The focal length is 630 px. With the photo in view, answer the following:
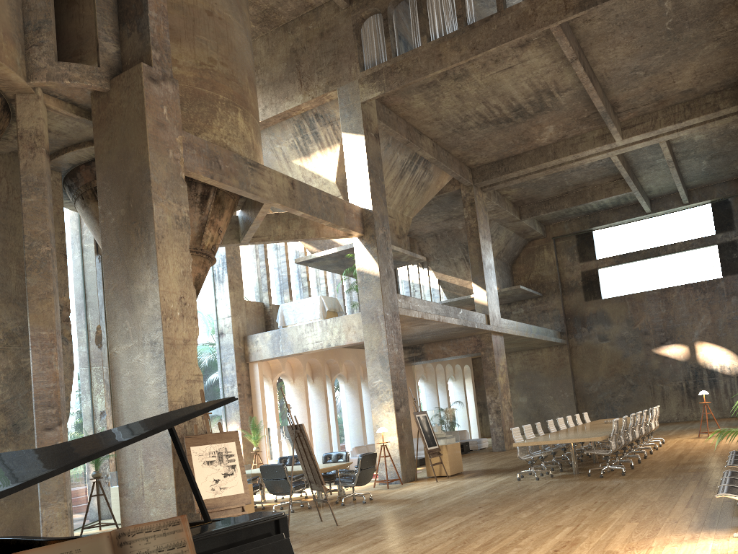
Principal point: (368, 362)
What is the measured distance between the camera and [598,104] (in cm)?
1619

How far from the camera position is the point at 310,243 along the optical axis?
1835cm

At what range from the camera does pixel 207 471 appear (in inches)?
305

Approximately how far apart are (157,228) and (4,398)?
4.09m

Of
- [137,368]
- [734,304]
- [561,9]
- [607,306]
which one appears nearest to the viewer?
[137,368]

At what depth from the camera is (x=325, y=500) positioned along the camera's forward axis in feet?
30.8

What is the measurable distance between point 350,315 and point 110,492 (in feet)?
21.6

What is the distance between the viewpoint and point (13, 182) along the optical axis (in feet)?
33.8

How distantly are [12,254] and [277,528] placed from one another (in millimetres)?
10287

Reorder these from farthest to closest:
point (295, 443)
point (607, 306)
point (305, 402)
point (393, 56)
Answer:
point (607, 306)
point (305, 402)
point (393, 56)
point (295, 443)

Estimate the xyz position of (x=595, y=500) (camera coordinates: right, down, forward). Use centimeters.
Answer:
(326, 198, 912)

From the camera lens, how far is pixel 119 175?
28.0 feet

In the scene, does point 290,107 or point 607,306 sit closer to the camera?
point 290,107

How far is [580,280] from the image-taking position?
93.2 ft

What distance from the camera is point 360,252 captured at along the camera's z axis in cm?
1463

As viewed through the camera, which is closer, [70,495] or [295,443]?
[70,495]

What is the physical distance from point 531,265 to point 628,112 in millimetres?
11482

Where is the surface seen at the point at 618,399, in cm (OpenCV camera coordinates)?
(1083, 158, 2748)

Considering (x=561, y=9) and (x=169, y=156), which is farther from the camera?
(x=561, y=9)

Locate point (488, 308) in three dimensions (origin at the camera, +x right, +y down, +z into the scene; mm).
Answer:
(3924, -1776, 20713)

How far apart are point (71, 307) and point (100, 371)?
35.8 metres

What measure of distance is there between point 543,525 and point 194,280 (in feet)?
25.1

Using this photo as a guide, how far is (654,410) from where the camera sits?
53.4 ft
